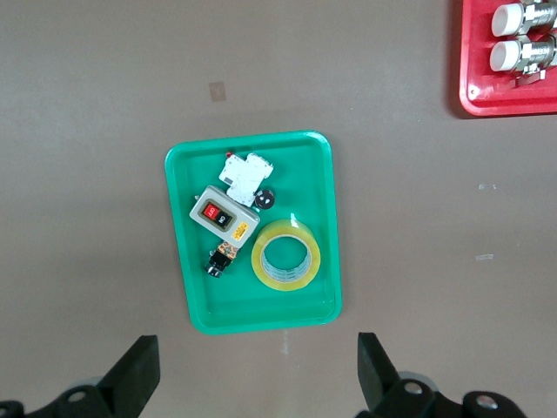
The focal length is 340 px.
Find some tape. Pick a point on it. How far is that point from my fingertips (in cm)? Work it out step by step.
Where the fingertips would meet: at (260, 340), depth ≈ 16.4 cm
Tape: at (279, 279), depth ≈ 55.5 cm
Forward = object depth - fingertip depth = 55.5 - 16.4 = 39.1 cm
Right of the fingertips ≈ 0.8 cm
Down from the fingertips ≈ 4.7 cm
Distance = √(forward² + right² + down²) = √(39.1² + 0.8² + 4.7²) = 39.4 cm
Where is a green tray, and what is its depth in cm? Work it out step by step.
Location: (229, 304)
Edge pixels: (246, 137), (265, 329)
Size in the image = √((265 - 246)² + (329 - 137)²) = 193 px
Real size ≈ 33.1 cm
Distance from the camera = focal length × real size / size in the image = 340 × 33.1 / 193 = 58.3 cm
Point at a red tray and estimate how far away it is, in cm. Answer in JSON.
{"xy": [488, 95], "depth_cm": 53.8}
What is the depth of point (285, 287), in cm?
55.1
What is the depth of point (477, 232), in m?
0.587
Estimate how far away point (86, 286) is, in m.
0.594
